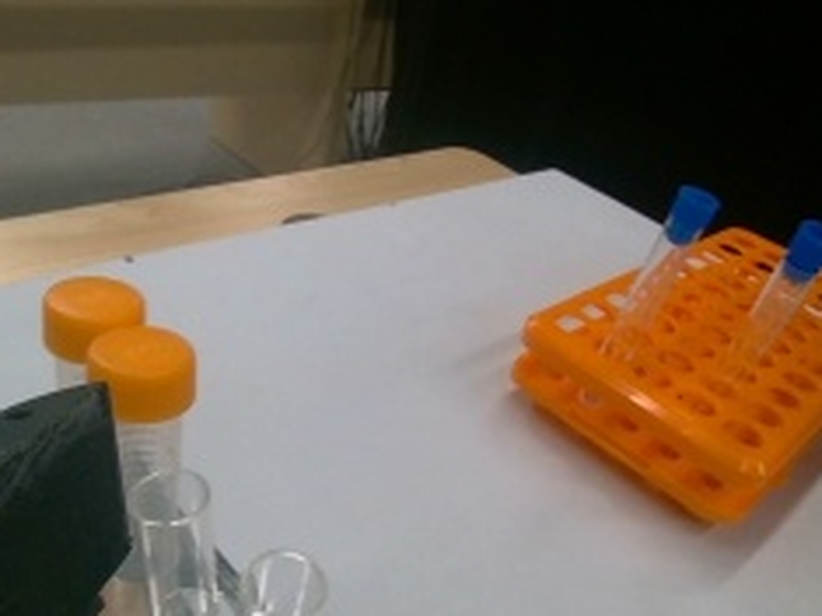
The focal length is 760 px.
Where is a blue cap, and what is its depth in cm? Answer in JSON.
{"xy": [816, 246], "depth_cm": 28.0}
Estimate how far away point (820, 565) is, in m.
0.331
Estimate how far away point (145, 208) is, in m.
0.506
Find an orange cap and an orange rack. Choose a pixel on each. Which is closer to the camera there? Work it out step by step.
Orange cap: pixel (141, 358), depth ≈ 14.7 cm
Orange rack: pixel (708, 425), depth ≈ 31.2 cm
Compare the depths: 14.7 < 31.2
Closer to the camera: orange cap
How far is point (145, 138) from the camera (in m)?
2.165
